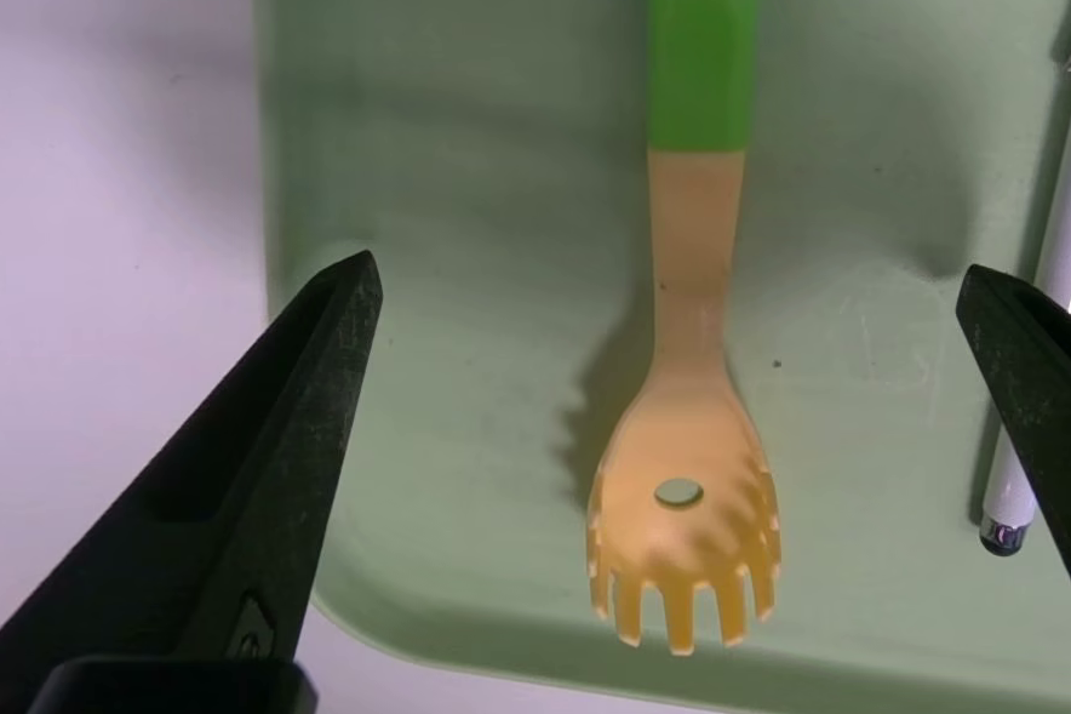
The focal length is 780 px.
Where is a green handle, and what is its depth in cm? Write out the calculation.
Position in the image: (696, 51)
Edges: (651, 9), (755, 9)
Span in pixels = 755 - 651 = 104 px
Real span ≈ 1.4 cm
Distance = focal length × real span / span in pixels = 780 × 1.4 / 104 = 10.5 cm
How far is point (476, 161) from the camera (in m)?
0.127
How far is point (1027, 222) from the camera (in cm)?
12.7
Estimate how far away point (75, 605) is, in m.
0.065
